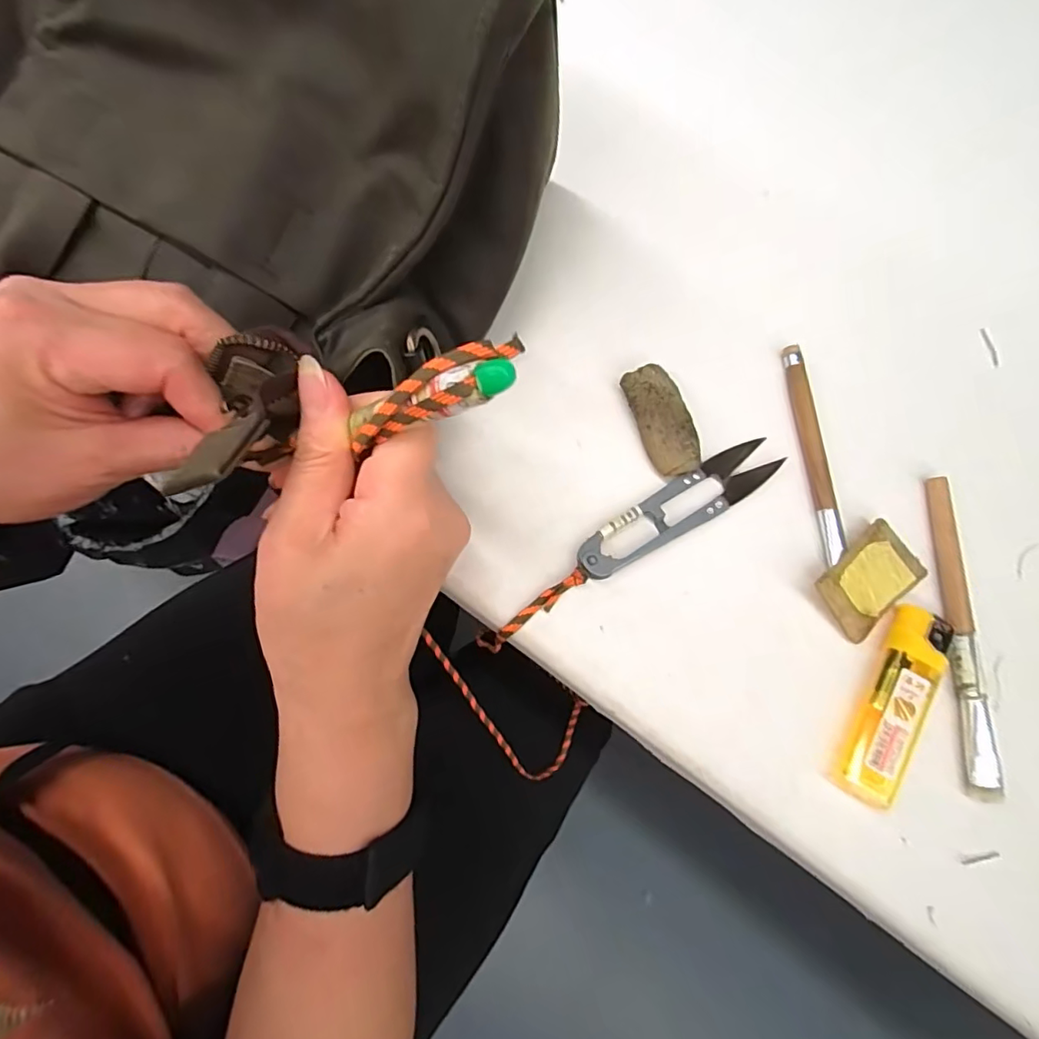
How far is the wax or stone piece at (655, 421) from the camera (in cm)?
24.6
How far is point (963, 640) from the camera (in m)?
0.224
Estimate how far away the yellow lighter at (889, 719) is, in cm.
21.8
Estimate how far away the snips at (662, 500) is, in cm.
23.9
